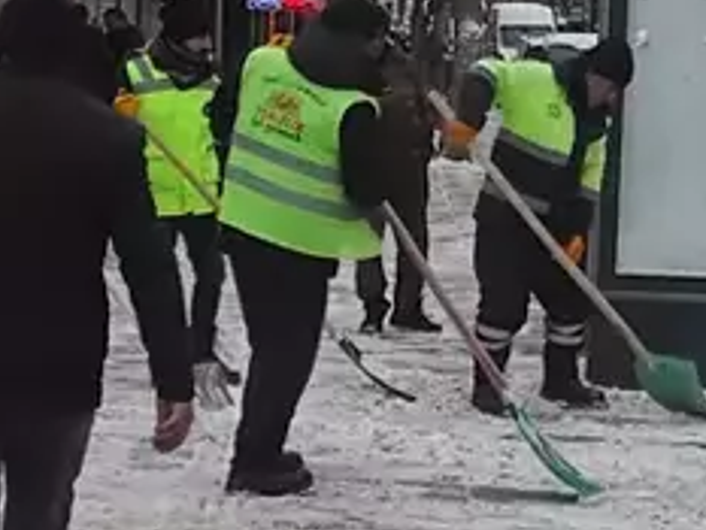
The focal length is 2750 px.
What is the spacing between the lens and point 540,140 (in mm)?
11495

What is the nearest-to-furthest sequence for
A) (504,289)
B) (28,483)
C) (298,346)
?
(28,483) < (298,346) < (504,289)

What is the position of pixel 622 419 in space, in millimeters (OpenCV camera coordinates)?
(1082, 621, 11200)

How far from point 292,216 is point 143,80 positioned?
2.91 meters

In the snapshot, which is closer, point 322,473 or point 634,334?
point 322,473

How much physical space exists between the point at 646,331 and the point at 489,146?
3.49 feet

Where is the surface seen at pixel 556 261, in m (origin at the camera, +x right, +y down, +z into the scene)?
(0.82, -0.01, 11.26)

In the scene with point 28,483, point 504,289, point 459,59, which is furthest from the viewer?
point 459,59

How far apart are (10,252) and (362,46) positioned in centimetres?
351

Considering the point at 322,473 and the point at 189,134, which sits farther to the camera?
the point at 189,134

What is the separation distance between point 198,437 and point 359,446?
593 mm

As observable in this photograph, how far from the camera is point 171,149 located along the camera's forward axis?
1153 cm

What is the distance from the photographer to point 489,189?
37.7 ft

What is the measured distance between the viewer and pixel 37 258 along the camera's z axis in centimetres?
561

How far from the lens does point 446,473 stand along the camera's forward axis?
31.6 ft

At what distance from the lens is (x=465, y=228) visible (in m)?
22.5

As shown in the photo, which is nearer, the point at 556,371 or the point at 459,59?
the point at 556,371

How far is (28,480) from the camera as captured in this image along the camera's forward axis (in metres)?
5.73

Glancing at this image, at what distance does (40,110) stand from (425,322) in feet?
29.0

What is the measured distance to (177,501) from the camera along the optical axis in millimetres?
8801

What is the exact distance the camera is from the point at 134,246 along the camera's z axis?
5.81m

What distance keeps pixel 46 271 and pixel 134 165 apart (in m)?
0.30

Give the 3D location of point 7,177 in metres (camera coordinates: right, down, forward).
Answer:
(-0.71, -0.18, 5.59)
